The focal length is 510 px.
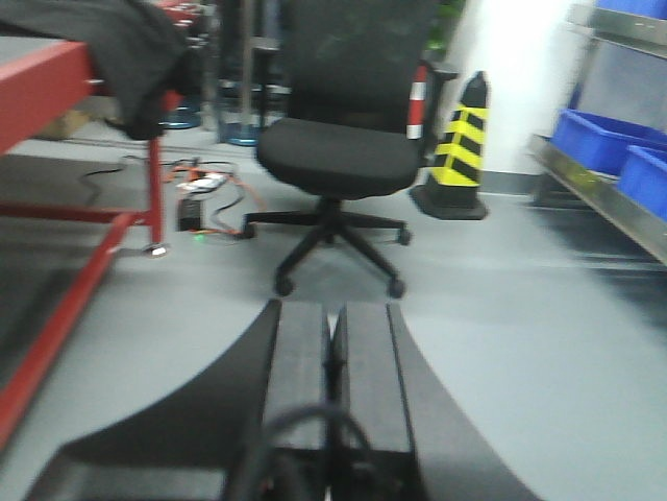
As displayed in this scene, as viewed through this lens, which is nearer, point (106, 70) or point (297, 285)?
point (106, 70)

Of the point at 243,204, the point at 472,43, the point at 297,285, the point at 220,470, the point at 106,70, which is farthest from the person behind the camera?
the point at 472,43

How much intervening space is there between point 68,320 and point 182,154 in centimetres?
150.7

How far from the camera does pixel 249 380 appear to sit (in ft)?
0.282

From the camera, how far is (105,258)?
145.4cm

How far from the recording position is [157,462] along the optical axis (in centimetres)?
6.2

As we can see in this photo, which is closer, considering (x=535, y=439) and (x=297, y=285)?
(x=535, y=439)

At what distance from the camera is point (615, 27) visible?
1.890m

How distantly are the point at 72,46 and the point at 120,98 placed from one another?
0.145m

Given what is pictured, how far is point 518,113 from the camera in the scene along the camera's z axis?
7.994 ft

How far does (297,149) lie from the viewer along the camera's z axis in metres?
1.496

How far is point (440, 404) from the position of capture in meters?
0.085

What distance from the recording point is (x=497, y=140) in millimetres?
2493

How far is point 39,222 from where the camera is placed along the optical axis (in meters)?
1.838

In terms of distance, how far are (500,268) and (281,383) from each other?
2.001 metres

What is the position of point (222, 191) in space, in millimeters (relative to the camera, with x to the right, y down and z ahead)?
(-437, -145, 2247)

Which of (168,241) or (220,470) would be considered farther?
(168,241)

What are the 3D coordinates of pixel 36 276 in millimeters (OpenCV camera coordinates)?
(-857, 155, 1556)

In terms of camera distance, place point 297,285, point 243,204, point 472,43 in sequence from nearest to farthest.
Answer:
1. point 297,285
2. point 243,204
3. point 472,43

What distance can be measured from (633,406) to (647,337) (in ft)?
1.289

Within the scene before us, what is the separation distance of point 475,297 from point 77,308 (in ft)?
4.011

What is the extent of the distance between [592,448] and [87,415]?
1165mm

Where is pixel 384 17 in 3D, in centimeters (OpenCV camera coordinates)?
(20.2, -68.2, 170.7)
